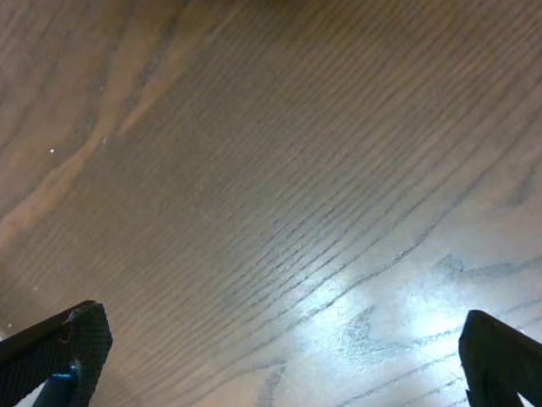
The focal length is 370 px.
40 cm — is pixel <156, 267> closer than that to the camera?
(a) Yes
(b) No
(a) Yes

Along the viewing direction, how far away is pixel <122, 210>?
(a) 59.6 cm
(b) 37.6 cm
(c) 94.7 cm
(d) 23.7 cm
(d) 23.7 cm

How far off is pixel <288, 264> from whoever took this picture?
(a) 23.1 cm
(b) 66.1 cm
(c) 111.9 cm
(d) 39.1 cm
(a) 23.1 cm

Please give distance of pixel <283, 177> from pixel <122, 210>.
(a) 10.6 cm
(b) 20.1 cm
(a) 10.6 cm

